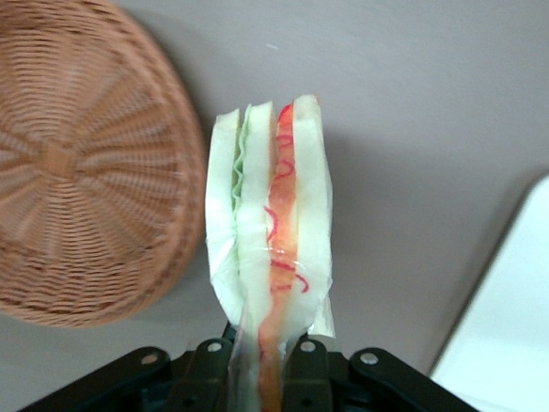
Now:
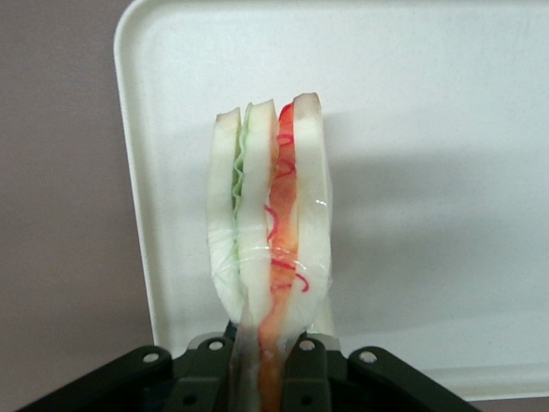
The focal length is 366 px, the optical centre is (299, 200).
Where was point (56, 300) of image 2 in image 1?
[387, 307]
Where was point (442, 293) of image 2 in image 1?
out of view
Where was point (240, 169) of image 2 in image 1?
moved
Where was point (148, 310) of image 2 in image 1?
[439, 333]
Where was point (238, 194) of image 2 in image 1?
moved
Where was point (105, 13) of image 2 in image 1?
[529, 160]
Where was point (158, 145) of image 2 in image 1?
[513, 245]
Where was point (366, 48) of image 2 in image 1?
out of view
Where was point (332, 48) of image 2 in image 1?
out of view
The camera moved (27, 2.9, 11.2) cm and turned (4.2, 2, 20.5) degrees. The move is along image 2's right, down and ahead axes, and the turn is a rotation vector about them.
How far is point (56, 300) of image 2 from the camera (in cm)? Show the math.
Same point in image 1: (387, 307)
Lens distortion: small
Without the rotation = (387, 307) rotated by (-4.2, -2, -20.5) degrees = (412, 299)
Parallax in x = 412 - 56 = 356 px
Pixels from centre = 412 - 299 = 113 px
Depth = (focal length × move right - pixels from centre × move ahead) / parallax = (366 × 27 - 113 × 11.2) / 356 = (9882 - 1265.6) / 356 = 8616.4 / 356 = 24.2 cm
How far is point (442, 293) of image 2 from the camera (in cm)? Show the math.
Same point in image 1: out of view, so can't triangulate
Depth ≈ 24.9 cm
